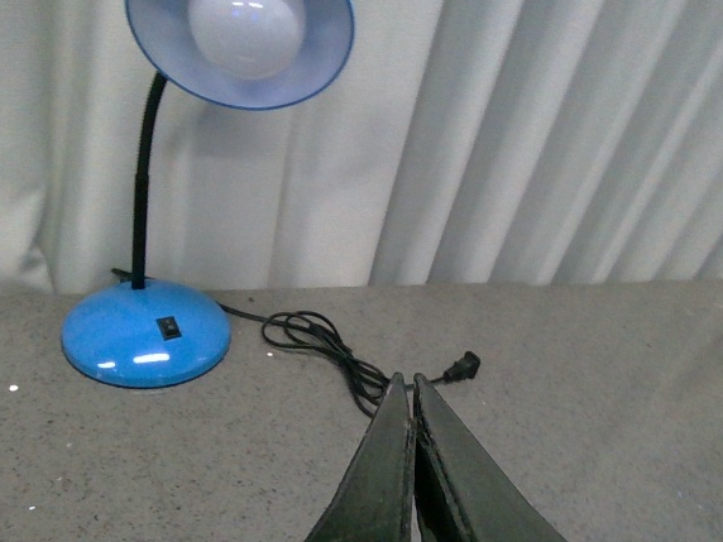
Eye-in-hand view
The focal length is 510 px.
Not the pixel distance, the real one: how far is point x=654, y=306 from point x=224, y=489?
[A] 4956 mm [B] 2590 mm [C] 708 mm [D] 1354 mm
C
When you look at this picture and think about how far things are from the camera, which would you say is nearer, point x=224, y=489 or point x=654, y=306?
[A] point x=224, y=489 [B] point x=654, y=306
A
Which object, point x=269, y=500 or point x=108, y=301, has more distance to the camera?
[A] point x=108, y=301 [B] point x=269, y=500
A
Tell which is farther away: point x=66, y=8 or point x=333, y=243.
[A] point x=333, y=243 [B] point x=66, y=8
A
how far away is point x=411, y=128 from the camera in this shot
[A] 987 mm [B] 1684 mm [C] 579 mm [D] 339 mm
C
